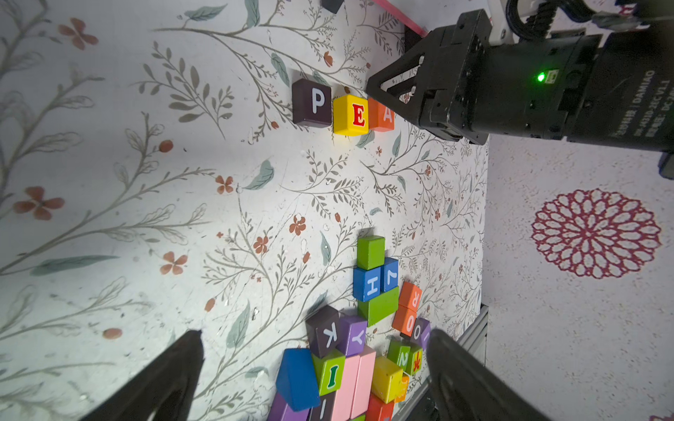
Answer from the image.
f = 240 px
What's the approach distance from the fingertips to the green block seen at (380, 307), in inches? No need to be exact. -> 5in
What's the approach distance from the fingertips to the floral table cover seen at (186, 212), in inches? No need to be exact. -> 3in
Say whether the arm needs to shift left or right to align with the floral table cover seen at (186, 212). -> left
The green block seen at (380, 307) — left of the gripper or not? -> no
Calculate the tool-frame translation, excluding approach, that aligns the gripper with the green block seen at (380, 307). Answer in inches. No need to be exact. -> right by 2in and down by 5in
